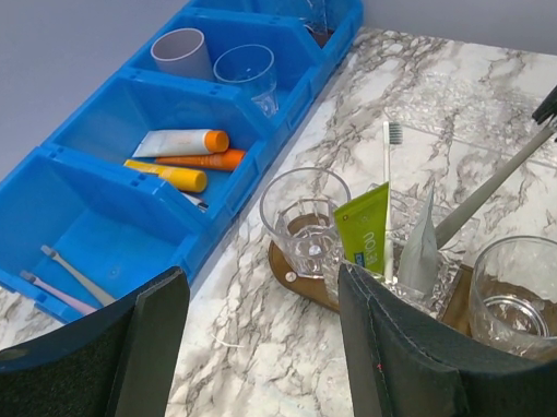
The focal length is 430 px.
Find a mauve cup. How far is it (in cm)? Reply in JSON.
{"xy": [180, 52], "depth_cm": 63.8}
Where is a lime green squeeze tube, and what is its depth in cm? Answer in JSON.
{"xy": [359, 218], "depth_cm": 31.5}
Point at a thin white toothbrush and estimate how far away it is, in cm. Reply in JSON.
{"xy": [391, 128], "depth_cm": 37.3}
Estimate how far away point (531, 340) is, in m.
0.289
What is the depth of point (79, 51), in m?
0.663
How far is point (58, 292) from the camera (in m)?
0.516
